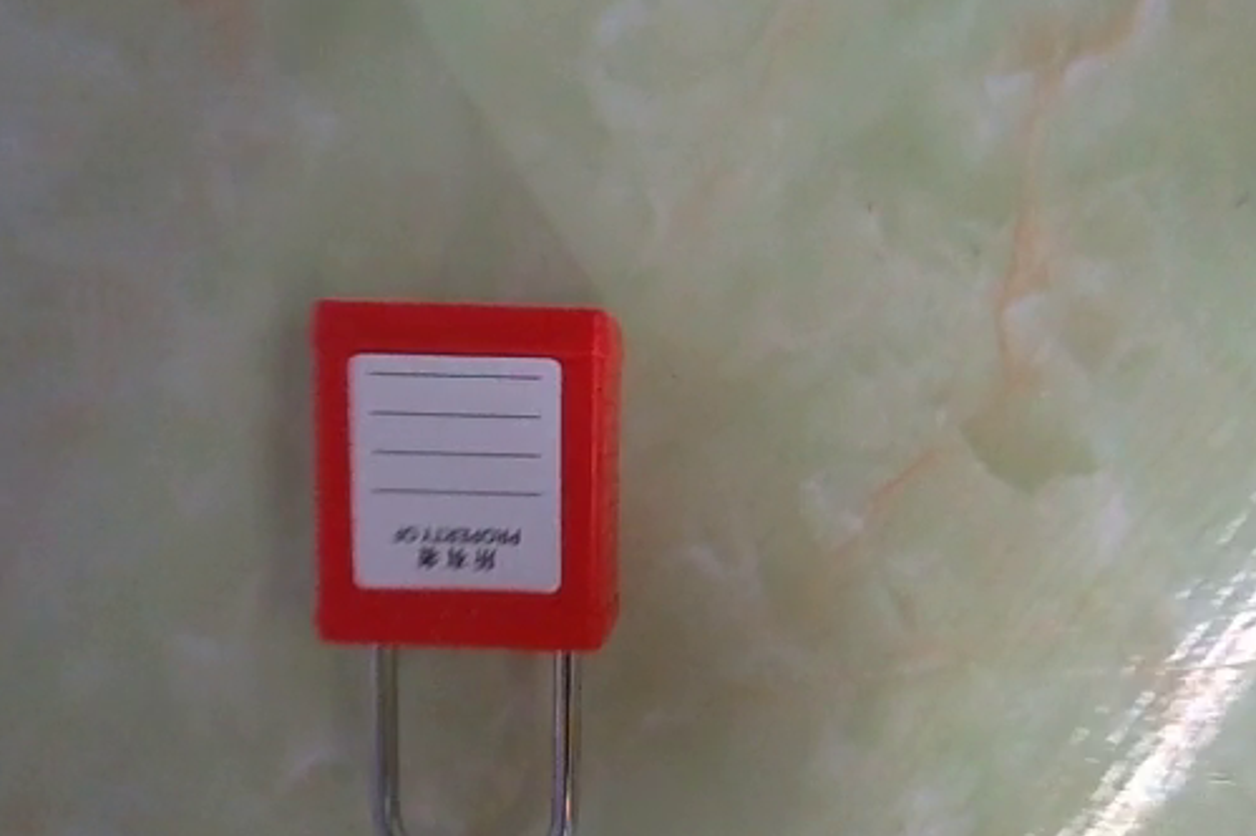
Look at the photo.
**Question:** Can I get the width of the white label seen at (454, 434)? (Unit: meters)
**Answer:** 0.027 meters

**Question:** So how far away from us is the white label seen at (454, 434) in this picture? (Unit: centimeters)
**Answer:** 12.7 centimeters

